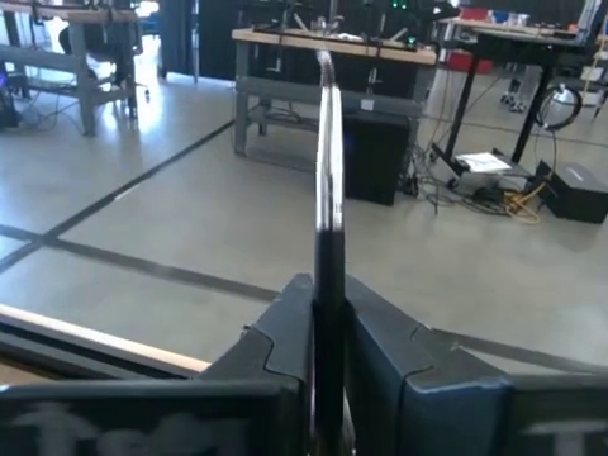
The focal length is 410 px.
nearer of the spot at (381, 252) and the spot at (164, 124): the spot at (381, 252)
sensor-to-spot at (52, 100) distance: 3.4 metres
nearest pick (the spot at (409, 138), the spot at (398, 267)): the spot at (398, 267)
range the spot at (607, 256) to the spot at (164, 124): 3.2 metres
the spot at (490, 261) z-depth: 2.2 metres
